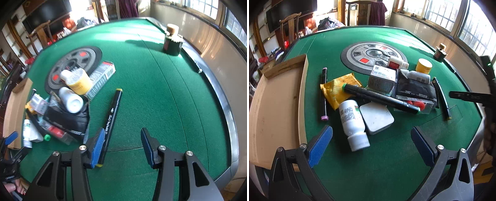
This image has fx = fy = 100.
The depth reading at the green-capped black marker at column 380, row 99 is 16.6 cm.
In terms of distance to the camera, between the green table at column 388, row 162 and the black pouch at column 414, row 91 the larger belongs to the black pouch.
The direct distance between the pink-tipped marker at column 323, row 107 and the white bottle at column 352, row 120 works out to 7.2 cm.
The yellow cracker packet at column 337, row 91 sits 17.3 cm from the camera.
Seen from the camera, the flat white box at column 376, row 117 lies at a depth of 15.6 cm.
